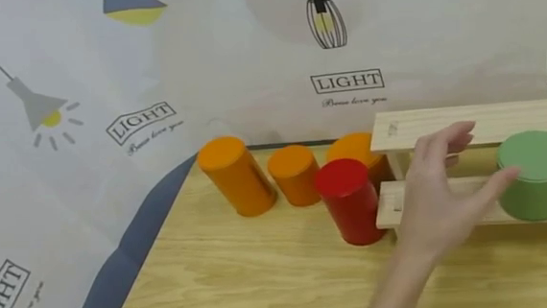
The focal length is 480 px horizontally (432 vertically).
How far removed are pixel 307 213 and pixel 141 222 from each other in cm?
22.9

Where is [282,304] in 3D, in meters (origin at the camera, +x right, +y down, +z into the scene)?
(0.010, 0.185, 0.542)

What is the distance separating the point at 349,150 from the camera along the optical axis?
566 millimetres

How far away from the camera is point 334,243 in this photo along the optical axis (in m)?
0.58

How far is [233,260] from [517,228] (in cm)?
34.4

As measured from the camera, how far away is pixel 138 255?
2.227 feet

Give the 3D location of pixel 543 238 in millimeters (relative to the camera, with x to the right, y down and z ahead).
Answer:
(289, 103, 472)

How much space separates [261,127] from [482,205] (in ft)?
1.32

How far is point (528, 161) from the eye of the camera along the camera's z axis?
409 mm

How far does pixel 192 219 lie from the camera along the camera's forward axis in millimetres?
697

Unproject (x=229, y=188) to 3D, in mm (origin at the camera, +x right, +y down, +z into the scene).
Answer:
(-53, 49, 631)

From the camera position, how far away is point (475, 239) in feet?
1.67

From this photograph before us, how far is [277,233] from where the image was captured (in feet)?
2.06

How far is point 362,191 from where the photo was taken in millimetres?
512

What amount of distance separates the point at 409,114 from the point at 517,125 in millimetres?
123

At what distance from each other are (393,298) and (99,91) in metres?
0.46

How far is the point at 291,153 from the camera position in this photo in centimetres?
61.4
